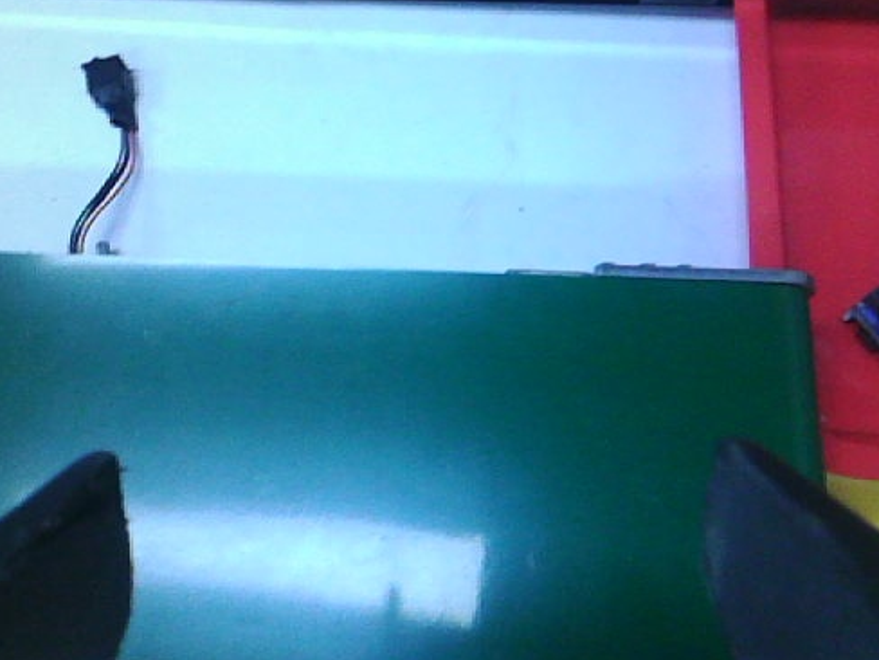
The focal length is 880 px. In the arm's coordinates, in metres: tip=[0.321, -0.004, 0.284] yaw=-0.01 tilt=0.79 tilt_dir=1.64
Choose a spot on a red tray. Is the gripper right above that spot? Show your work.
Red tray: at (869, 56)
Going straight down, the gripper lands at: (484, 613)
Error right in the image ≈ 0.196 m
Error up in the image ≈ 0.255 m
Image right, in the arm's axes = (cos(yaw), sin(yaw)) = (cos(-0.01), sin(-0.01)) = (1.000, -0.010)
Image up, in the arm's axes = (-sin(yaw), cos(yaw)) = (0.010, 1.000)
Move = error right × image right + error up × image up = 0.196 × (1.000, -0.010) + 0.255 × (0.010, 1.000) = (0.199, 0.253) m
Goal = tip + move = (0.321, -0.004) + (0.199, 0.253) = (0.520, 0.249) m
Distance to move = √(0.199² + 0.253²) = 0.322 m
Lined up (within 0.02 m)? 0.322 ≥ 0.02, so no
